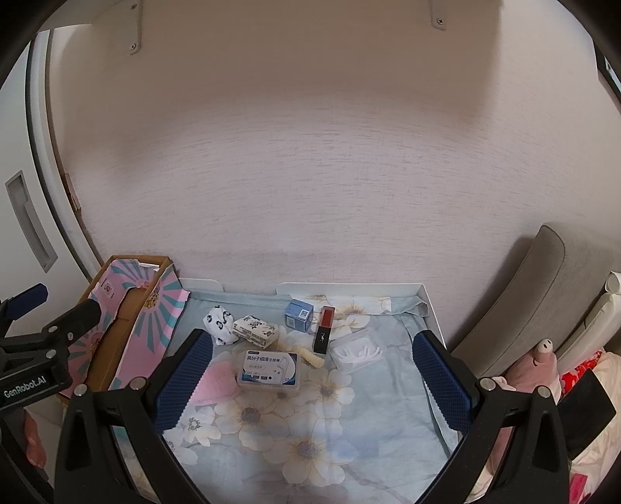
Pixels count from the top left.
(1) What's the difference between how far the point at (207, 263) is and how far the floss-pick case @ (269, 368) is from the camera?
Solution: The point at (207, 263) is 11.4 centimetres farther back.
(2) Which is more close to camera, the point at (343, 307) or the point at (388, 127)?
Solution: The point at (388, 127), it seems.
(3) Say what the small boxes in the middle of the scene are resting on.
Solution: They are resting on a light blue cloth printed with large pale flowers.
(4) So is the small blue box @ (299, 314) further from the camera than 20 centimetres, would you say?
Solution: yes
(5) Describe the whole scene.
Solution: Several small items, including boxes, a slim red-and-black object and a pink item, lie on a light blue cloth with large pale flowers, in front of a plain pale wall. An open cardboard box with a pink and teal striped lining stands on the left, and a grey padded backrest and a pink plush toy are on the right. Black gripper parts with blue pads reach in from the edges of the view.
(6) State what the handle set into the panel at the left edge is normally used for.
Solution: It is normally gripped to pull the door open or closed.
